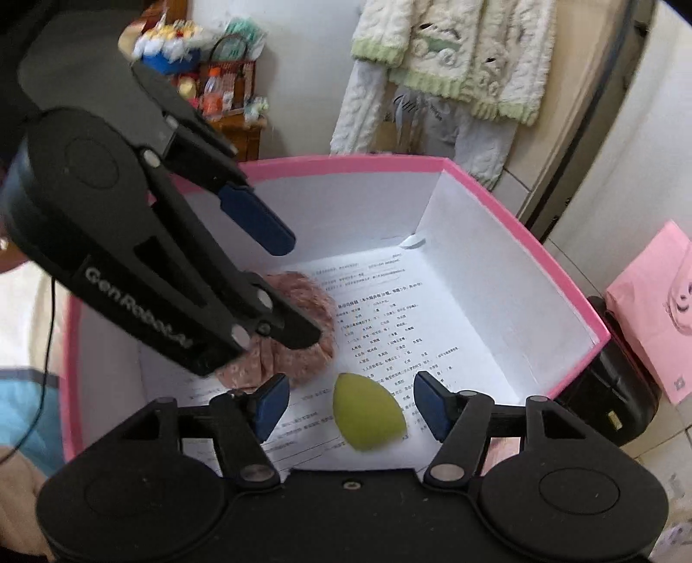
[request] If the green egg-shaped sponge at (368, 417) is nudged a bit to the right in the camera view, does the horizontal gap between it and the knitted cardigan at (484, 53) shrink?
[reply] Yes
[request] Suppose we store range-from-camera for the green egg-shaped sponge at (368, 417) and the knitted cardigan at (484, 53). Which gets the minimum of the two ranges, the knitted cardigan at (484, 53) or the green egg-shaped sponge at (368, 417)?
[reply] The green egg-shaped sponge
[request] If the two were slid sideways, each keeping its distance from the camera, until they overlapped in the picture, which of the knitted cardigan at (484, 53) or the green egg-shaped sponge at (368, 417) would be partly hidden?
[reply] The knitted cardigan
[request] If a level laser beam moves downward across the image from its top, which of the knitted cardigan at (484, 53) or the green egg-shaped sponge at (368, 417) does it cross first?
[reply] The knitted cardigan
